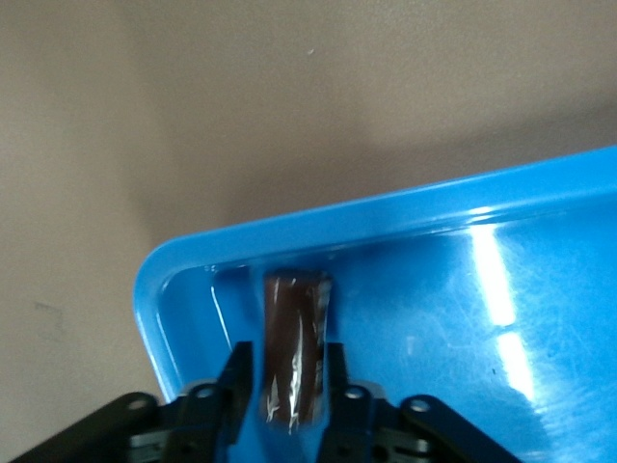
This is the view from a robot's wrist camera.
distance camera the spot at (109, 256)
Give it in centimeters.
~19.9 cm

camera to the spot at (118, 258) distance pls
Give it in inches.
~7.8 in

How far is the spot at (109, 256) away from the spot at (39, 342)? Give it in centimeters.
~8.8 cm

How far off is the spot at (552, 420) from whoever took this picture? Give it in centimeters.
~16.3 cm

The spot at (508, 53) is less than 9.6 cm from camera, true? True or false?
false

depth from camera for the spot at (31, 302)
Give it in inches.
~8.8 in

